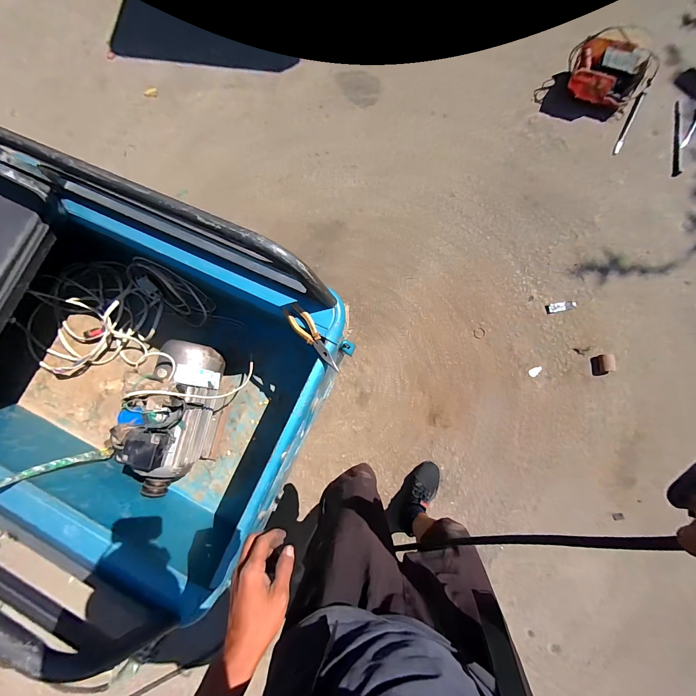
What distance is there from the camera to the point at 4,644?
0.45m

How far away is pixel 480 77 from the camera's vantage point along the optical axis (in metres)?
1.24

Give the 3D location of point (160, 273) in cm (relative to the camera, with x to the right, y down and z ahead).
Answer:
(-50.1, -19.9, 80.7)

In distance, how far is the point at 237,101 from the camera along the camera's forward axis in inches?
50.91

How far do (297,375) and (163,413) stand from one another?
0.36 meters

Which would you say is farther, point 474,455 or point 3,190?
point 474,455

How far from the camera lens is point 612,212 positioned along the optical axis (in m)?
1.07

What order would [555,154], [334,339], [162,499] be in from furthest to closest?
1. [555,154]
2. [162,499]
3. [334,339]

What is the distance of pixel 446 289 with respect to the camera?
47.64 inches

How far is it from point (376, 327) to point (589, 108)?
111.2 centimetres

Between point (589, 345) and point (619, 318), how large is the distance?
12.8 centimetres

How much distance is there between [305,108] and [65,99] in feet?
3.74

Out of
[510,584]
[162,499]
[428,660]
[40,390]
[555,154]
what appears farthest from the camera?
[555,154]

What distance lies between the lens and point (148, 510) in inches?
29.69

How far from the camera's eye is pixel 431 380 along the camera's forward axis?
1185 mm

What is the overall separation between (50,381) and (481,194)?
1.64 metres

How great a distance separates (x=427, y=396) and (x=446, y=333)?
26.2 centimetres

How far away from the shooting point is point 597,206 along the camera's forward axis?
109.0cm

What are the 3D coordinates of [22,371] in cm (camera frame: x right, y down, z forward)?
(-101.5, 7.5, 94.1)

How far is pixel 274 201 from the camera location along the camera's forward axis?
4.333 ft

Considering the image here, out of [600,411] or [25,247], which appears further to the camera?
[600,411]

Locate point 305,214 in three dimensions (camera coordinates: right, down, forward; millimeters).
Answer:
(-185, -579, 1308)

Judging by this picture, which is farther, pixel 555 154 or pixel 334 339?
pixel 555 154
